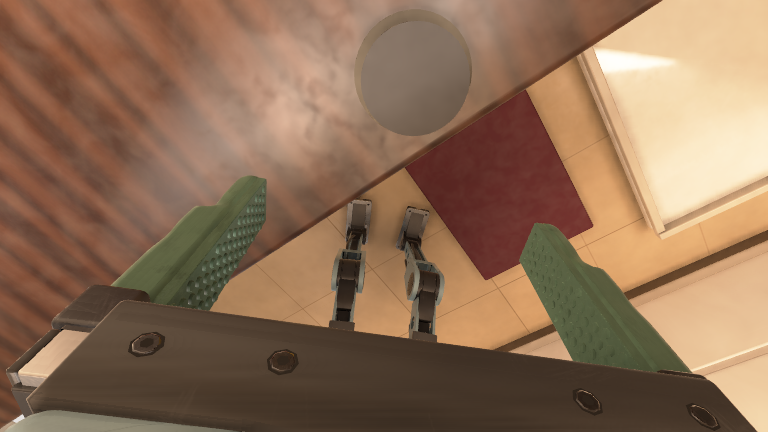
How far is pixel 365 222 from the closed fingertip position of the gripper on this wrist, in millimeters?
1278

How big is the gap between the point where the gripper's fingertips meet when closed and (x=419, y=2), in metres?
0.262

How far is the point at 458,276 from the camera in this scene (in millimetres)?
1575

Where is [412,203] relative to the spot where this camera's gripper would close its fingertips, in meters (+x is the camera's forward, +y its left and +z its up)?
(1.259, -0.105, 0.051)

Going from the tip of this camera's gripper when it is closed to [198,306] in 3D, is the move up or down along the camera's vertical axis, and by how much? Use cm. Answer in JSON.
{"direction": "down", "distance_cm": 2.2}

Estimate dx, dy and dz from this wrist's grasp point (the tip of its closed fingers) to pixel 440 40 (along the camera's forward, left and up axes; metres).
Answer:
(0.138, -0.039, 0.143)

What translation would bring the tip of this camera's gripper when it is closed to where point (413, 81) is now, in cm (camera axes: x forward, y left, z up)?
(15.3, -1.8, 11.6)

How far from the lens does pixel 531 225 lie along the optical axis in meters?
1.425

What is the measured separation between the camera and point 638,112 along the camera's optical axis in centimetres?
118.4

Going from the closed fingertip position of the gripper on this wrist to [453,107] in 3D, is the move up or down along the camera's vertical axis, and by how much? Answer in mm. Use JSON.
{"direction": "up", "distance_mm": 97}

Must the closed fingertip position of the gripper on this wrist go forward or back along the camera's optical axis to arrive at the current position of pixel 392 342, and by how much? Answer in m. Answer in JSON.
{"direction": "back", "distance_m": 0.089}

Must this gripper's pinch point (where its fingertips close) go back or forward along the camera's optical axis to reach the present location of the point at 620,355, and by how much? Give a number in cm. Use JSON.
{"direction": "back", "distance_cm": 5.9}

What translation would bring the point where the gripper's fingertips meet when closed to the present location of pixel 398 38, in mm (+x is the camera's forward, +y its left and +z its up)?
(138, -5, 145)

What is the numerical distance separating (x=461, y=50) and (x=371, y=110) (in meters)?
0.088

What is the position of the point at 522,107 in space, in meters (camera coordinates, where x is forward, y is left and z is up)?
(1.212, -0.464, 0.363)

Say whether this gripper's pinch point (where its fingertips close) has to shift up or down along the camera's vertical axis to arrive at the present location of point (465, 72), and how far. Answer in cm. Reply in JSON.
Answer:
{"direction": "up", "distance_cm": 12.2}

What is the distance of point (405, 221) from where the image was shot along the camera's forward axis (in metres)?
1.423

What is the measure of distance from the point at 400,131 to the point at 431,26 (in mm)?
87

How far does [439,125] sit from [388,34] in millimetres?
86

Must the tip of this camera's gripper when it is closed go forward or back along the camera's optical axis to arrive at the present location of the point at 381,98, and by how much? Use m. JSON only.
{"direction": "forward", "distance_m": 0.160}
